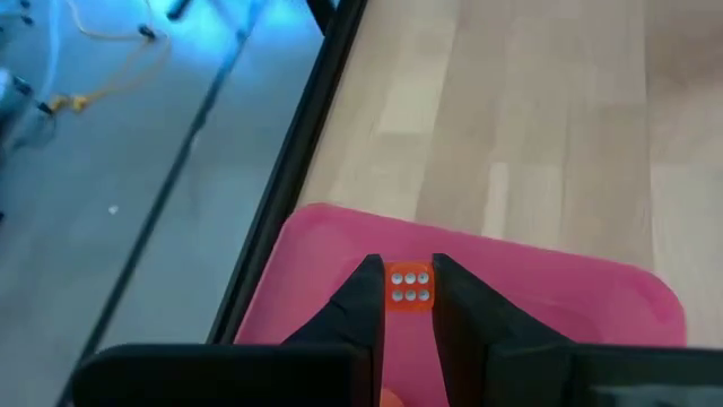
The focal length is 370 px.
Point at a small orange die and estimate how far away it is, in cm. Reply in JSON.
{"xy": [409, 286], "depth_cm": 9.5}
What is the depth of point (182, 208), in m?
1.556
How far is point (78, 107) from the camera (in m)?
2.164
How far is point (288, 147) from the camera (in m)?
0.316
